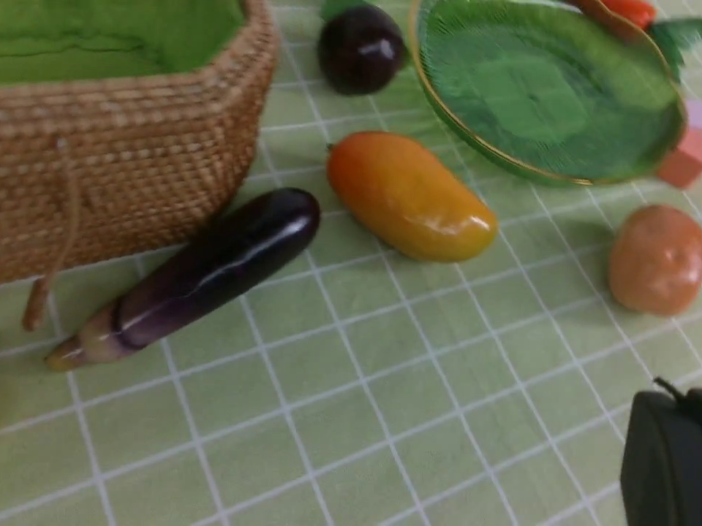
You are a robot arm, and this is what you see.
### If I poke the lumpy orange-brown potato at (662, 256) on its left side, will it slide toward the centre of the photo?
a) no b) yes
a)

### When the wrist drifts right in the image from above the eggplant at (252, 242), is it going toward or away from the lumpy orange-brown potato?
a) away from b) toward
b)

### Is it untrue that the fruit at (404, 196) is not right of the eggplant?
a) no b) yes
b)

